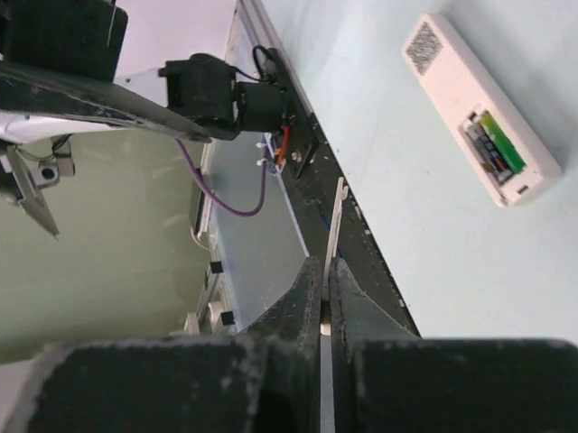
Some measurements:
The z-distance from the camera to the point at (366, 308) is 91 millimeters.
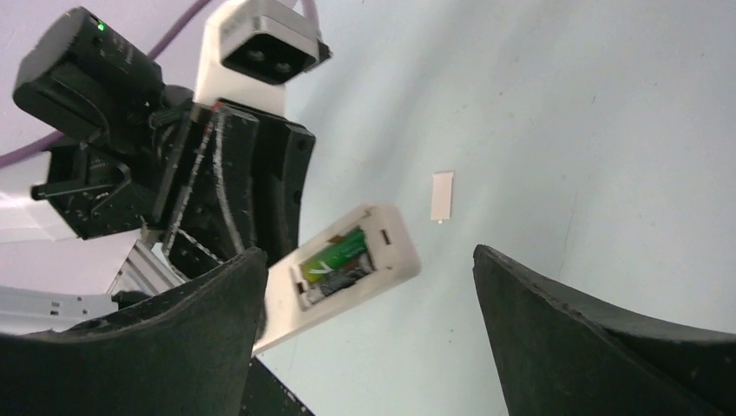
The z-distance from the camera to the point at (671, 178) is 348 millimeters.
